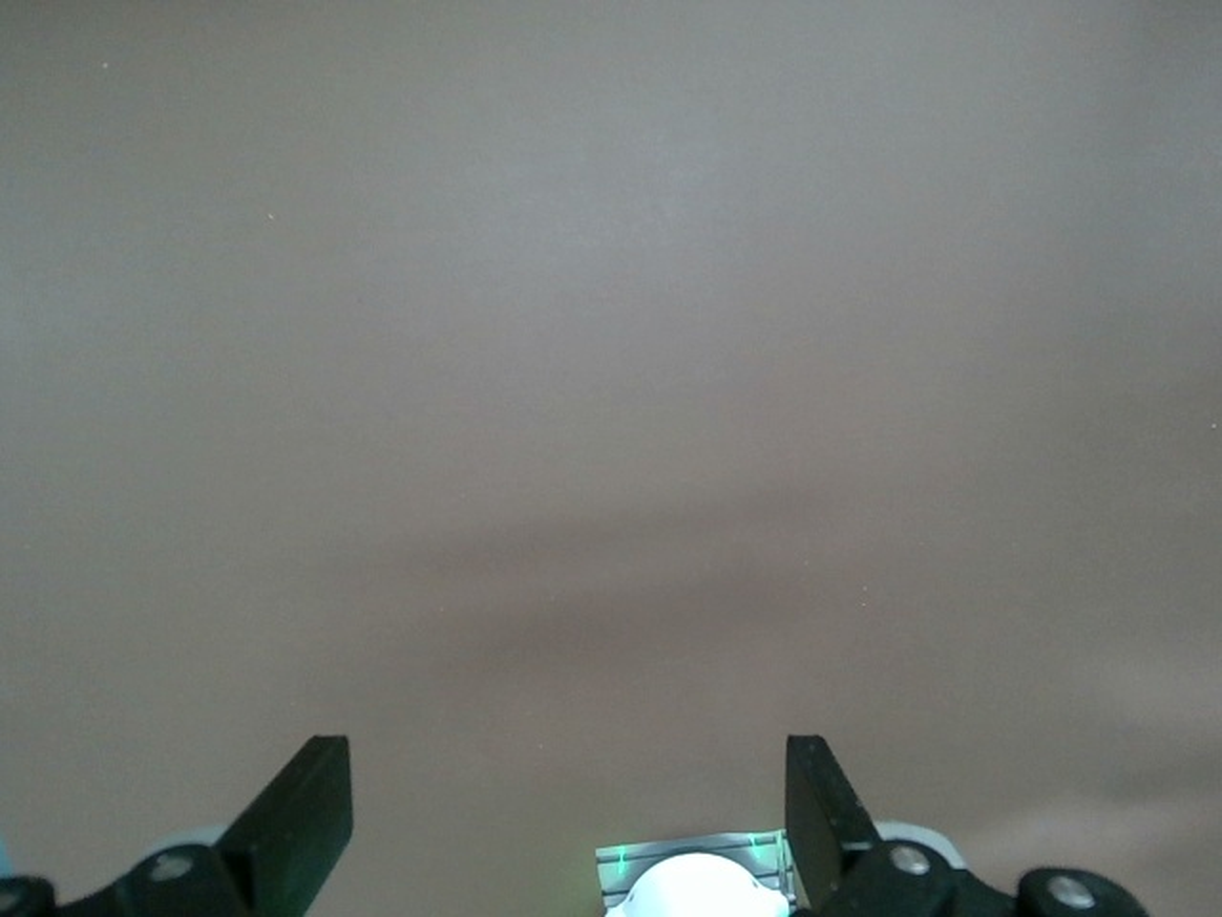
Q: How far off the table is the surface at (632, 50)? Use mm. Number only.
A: 0
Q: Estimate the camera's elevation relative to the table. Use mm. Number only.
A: 648
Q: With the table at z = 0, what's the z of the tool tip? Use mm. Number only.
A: 499
